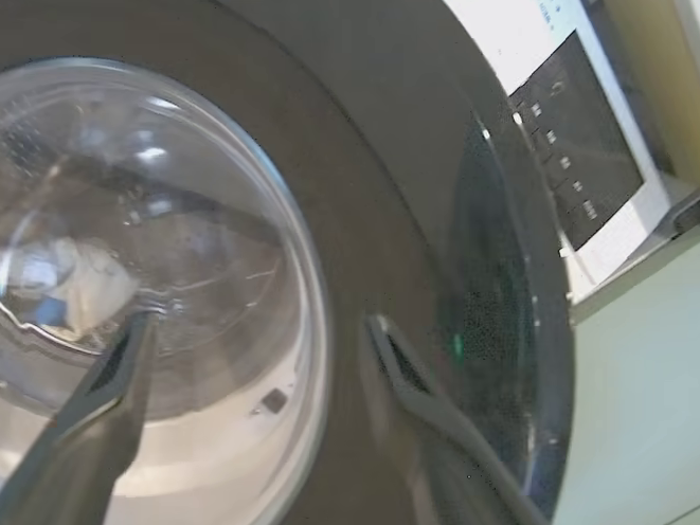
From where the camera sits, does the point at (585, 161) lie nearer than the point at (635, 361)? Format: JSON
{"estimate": true}
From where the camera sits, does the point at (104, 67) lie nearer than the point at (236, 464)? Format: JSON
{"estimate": true}
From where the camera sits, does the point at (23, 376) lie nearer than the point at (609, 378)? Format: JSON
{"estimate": true}
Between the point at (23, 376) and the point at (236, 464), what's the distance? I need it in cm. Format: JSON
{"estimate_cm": 20.2}
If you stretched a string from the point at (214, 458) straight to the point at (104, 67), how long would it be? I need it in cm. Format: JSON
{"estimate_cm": 35.0}
